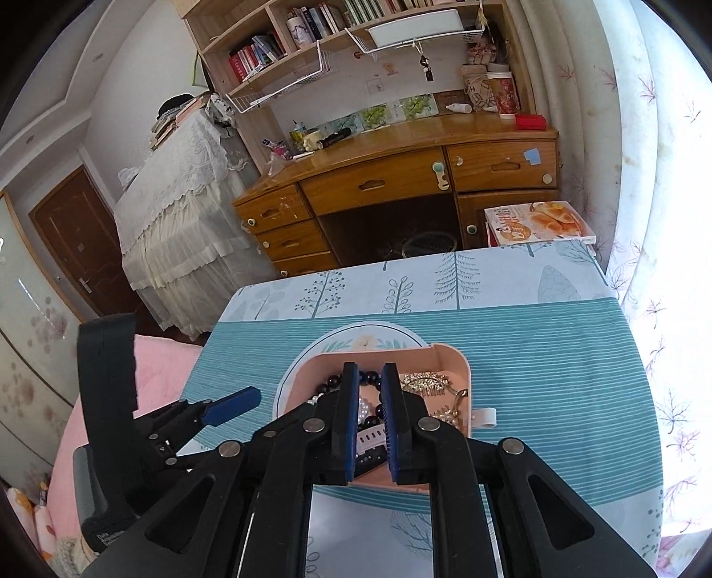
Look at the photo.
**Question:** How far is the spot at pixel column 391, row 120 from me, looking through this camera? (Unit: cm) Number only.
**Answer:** 115.8

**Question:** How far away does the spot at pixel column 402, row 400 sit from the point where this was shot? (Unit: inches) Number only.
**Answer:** 3.6

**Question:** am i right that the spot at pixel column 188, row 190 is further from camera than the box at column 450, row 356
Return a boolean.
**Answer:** true

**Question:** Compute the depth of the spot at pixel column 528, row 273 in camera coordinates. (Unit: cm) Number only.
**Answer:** 33.9

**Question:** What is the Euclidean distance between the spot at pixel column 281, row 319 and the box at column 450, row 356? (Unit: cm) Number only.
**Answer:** 27.9

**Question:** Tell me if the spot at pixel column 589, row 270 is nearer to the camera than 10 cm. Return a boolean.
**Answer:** false

